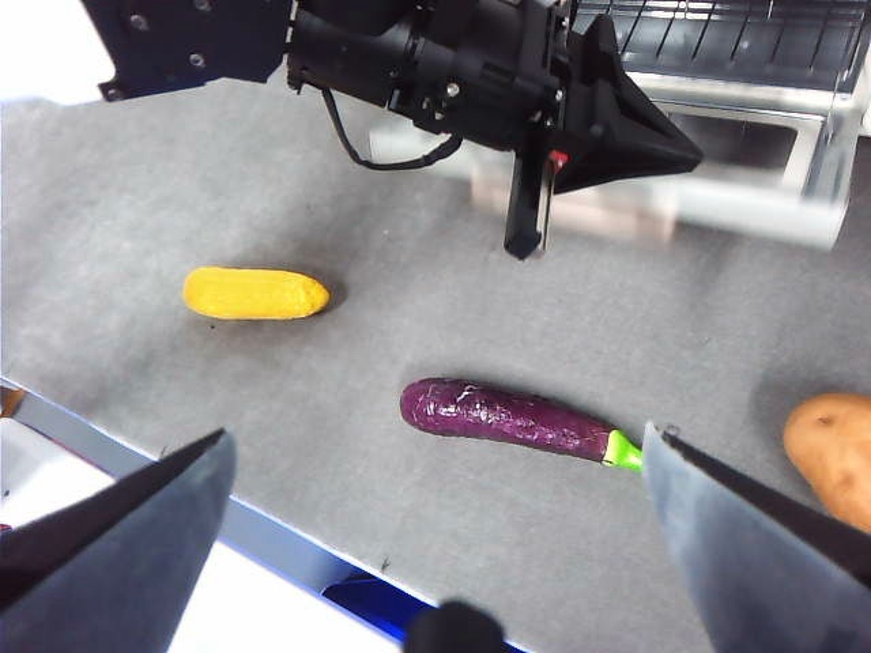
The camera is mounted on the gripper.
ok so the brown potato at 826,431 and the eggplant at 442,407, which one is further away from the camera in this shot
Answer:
the eggplant
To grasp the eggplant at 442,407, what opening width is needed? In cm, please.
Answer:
3.2 centimeters
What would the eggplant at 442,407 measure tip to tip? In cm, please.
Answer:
15.1 centimeters
